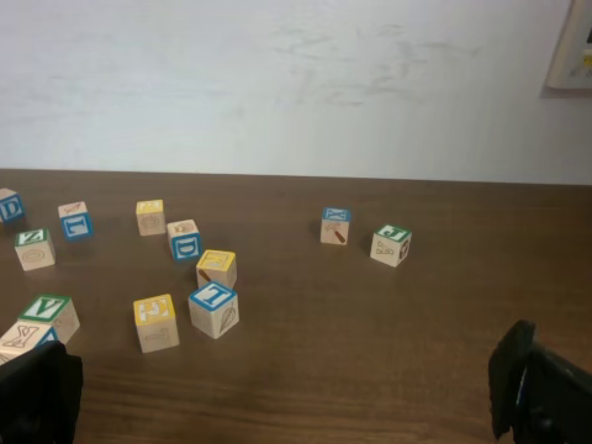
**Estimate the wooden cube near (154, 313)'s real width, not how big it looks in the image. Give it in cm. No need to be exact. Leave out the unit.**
3

